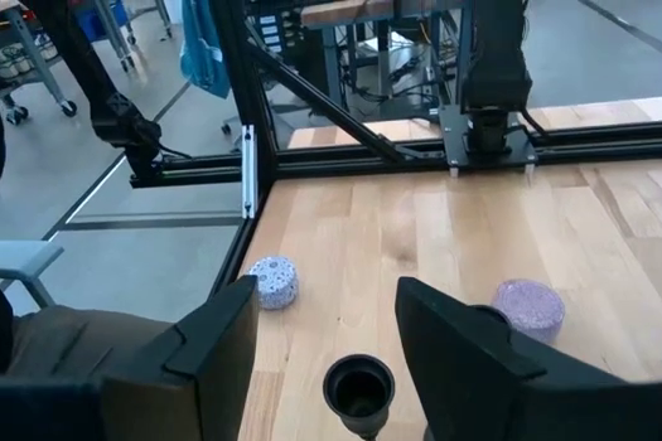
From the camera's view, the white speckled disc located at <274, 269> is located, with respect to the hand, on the left.
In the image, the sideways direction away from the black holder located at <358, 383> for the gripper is left.
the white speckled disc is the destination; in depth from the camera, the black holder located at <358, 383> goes farther
